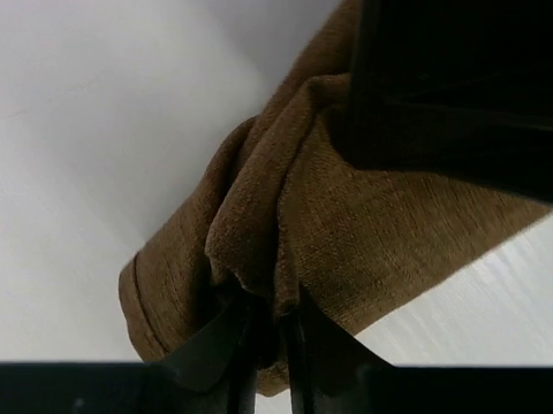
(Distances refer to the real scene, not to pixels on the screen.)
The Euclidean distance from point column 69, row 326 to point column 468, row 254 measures 16.1 centimetres.
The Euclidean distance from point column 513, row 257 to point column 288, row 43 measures 10.4 centimetres.
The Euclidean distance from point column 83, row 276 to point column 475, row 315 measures 15.2 centimetres.
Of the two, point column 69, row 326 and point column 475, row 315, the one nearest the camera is point column 475, row 315.
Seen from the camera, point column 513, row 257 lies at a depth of 15.3 centimetres.
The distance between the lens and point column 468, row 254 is 14.0 centimetres.
